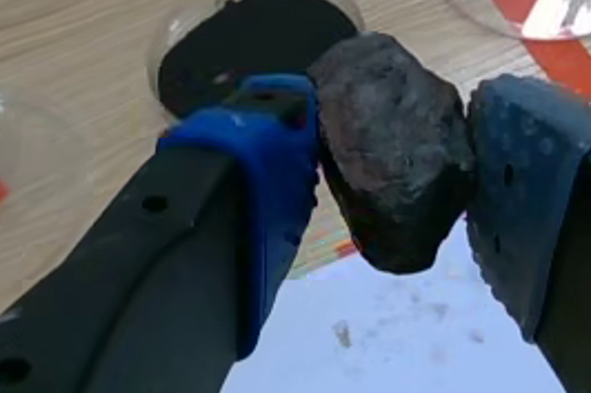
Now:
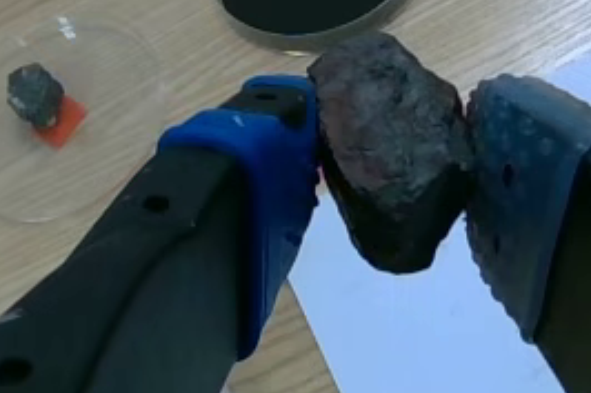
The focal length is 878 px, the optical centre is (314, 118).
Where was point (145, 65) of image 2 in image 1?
[73, 149]
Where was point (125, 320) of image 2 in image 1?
on the gripper
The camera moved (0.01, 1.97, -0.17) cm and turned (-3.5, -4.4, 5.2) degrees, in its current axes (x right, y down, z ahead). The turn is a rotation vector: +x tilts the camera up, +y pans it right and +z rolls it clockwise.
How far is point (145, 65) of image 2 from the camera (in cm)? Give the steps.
Match in image 1: (73, 149)
Lens distortion: small
With the camera's turn undone = (73, 149) rotated by (3.5, 4.4, -5.2) degrees = (146, 114)
Parallax in y = 114 − 65 = 49 px
Pixels from centre = 114 − 118 = -4 px
Depth = (focal length × move down − pixels from centre × move ahead) / parallax = (878 × 1.97 − (-4) × (-0.17)) / 49 = (1729.66 − 0.68) / 49 = 1728.98 / 49 = 35.3 cm
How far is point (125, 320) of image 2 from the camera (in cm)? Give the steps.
Match in image 1: it moves with the camera, so can't triangulate
Depth ≈ 8.3 cm
